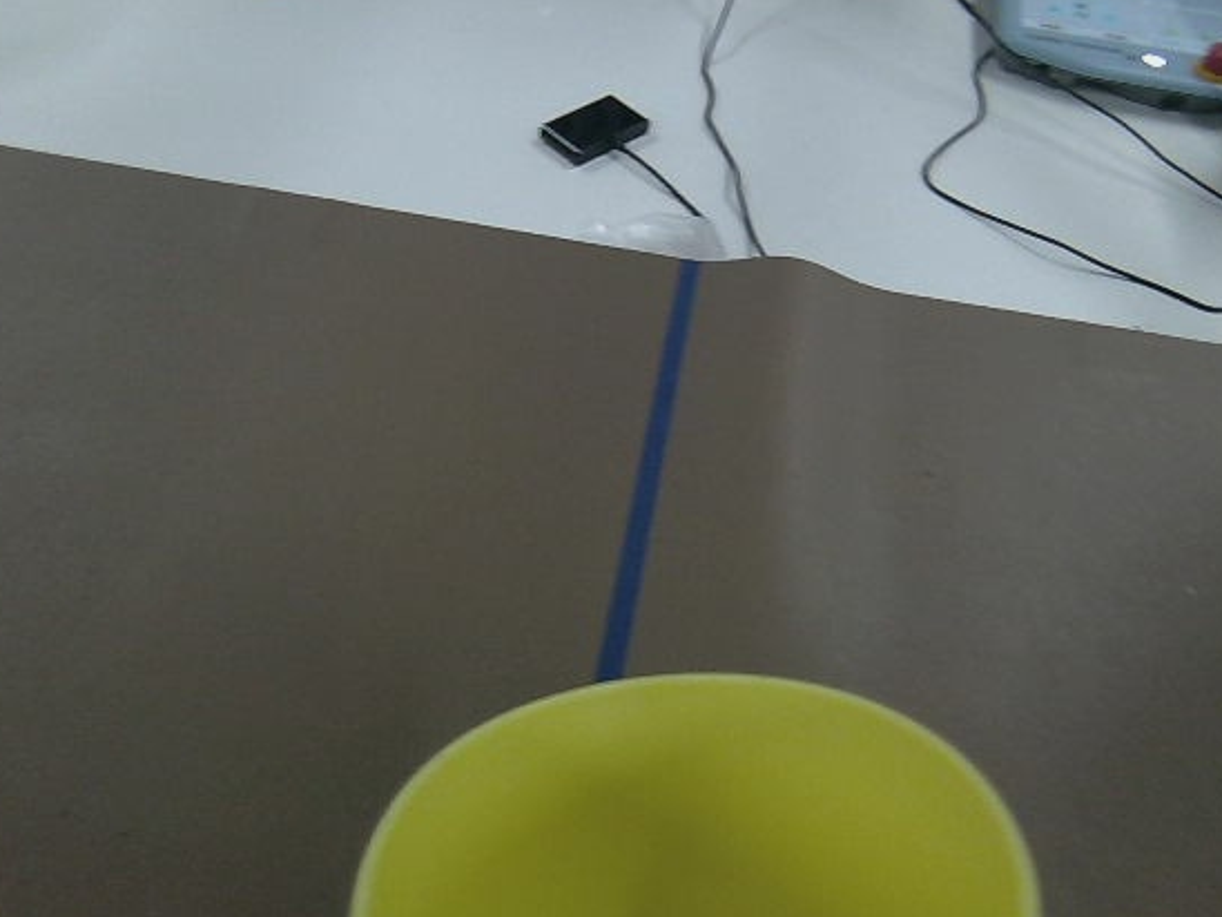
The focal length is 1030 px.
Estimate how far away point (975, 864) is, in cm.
14.2
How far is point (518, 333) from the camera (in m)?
0.495
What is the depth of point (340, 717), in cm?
36.7
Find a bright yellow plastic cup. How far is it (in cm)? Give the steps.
Pixel: (665, 806)
Endpoints: (391, 806), (1002, 806)
Apparent size = 1002 - 391 = 611 px
True size ≈ 8.5 cm
Distance from the camera = focal length · true size / apparent size = 1030 · 8.5 / 611 = 14.3 cm
